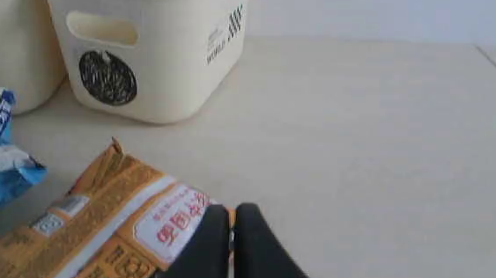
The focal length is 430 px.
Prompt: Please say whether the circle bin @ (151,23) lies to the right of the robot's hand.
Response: no

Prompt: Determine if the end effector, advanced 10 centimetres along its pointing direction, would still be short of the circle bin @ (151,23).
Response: yes

